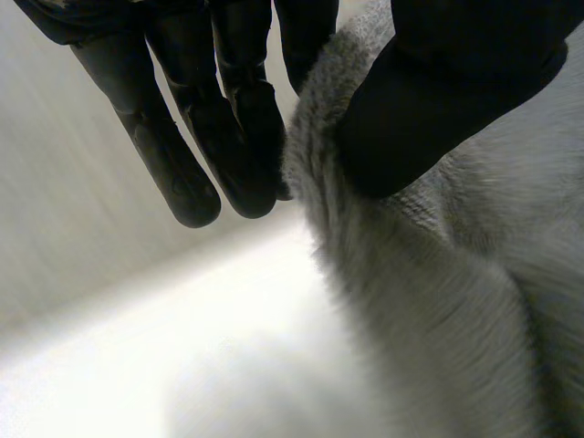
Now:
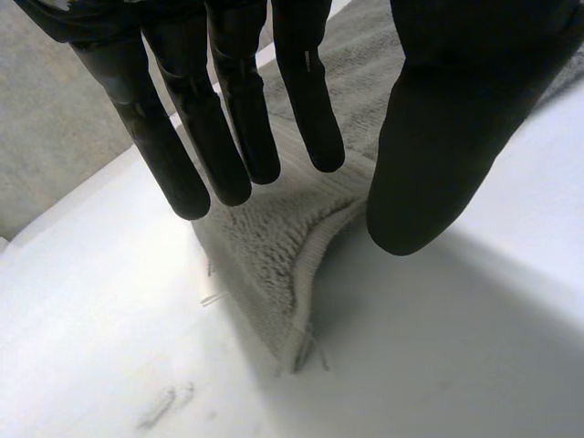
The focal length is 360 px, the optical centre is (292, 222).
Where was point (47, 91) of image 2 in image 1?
out of view
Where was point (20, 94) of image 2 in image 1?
out of view
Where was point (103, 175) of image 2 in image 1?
out of view
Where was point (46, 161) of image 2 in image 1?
out of view
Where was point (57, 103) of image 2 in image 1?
out of view
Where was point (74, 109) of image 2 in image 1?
out of view
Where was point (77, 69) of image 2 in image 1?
out of view
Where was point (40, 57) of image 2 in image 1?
out of view
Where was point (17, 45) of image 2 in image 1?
out of view
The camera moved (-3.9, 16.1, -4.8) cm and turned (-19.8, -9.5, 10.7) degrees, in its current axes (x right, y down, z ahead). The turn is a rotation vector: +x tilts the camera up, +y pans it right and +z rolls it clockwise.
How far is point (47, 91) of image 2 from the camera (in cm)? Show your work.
Same point in image 1: out of view, so can't triangulate
Depth ≈ 54.4 cm
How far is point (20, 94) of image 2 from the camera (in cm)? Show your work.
Same point in image 1: out of view, so can't triangulate
Depth ≈ 53.3 cm
